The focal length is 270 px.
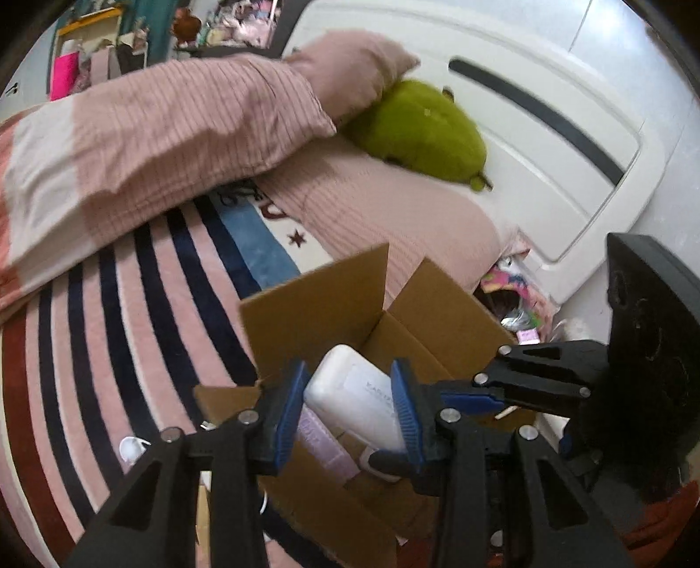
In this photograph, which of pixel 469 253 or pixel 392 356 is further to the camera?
pixel 469 253

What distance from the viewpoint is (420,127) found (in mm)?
478

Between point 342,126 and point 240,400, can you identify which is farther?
point 342,126

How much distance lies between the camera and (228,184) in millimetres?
490

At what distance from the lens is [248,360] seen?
0.288m

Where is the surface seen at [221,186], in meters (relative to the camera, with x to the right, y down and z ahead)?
(-0.261, -0.202, 0.481)

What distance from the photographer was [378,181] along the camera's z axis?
49.2cm

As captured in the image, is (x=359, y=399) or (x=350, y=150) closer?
(x=359, y=399)

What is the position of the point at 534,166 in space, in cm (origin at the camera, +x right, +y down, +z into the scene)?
(43.3, -28.3, 48.1)

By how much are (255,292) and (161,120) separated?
0.316m

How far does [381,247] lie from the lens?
0.213 metres

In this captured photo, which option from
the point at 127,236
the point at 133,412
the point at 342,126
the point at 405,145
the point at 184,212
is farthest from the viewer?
the point at 342,126

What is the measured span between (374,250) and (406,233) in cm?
19.7

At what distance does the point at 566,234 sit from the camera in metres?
0.471

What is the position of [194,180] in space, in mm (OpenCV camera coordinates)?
(-241, -164, 346)

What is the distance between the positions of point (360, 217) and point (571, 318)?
612 millimetres

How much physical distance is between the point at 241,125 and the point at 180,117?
103 mm

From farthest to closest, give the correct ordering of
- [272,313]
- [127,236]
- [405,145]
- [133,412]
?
1. [405,145]
2. [127,236]
3. [133,412]
4. [272,313]

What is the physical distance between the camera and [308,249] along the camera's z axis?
1.418 feet

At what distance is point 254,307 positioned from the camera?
149 millimetres

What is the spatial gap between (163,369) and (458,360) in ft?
1.014

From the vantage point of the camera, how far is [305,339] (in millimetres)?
196

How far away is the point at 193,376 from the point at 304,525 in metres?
0.231
